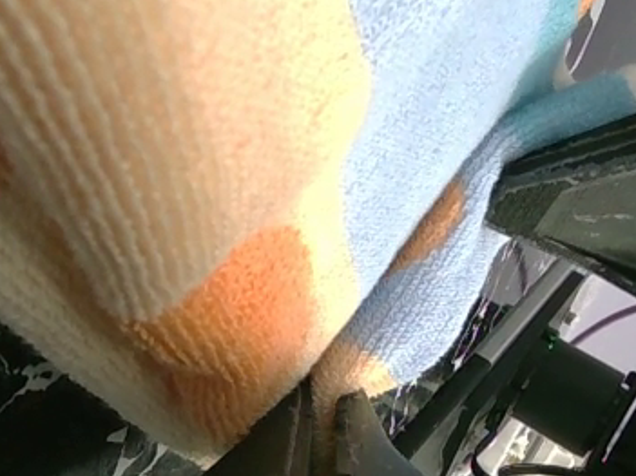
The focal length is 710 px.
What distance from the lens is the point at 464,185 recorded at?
0.147 m

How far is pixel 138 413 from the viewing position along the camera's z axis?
0.092 m

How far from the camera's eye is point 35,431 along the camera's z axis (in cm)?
9.5

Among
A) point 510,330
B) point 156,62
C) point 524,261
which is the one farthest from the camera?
point 510,330

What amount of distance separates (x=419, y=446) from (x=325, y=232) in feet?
0.871

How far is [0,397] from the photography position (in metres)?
0.086

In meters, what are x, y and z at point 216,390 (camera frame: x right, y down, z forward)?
(-0.014, 0.021, 0.097)

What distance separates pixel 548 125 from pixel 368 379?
6.9 centimetres

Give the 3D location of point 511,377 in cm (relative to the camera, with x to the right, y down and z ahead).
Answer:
(12.1, 8.7, 43.3)

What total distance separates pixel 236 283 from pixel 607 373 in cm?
41.4

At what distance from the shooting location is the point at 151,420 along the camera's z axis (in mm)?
95

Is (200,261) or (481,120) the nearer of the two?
(200,261)

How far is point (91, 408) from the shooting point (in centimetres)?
10.3

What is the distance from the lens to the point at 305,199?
0.094 meters

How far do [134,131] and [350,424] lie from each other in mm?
66

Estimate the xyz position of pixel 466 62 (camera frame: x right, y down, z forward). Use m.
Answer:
(0.024, -0.028, 0.118)

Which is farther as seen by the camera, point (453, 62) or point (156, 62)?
point (453, 62)

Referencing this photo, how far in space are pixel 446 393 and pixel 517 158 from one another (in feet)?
0.766

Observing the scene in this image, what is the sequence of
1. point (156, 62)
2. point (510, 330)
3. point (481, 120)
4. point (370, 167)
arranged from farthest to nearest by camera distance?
1. point (510, 330)
2. point (481, 120)
3. point (370, 167)
4. point (156, 62)

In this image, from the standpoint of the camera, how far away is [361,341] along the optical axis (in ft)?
0.449

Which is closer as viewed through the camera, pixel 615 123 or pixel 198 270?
pixel 198 270

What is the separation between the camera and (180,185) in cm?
6.7
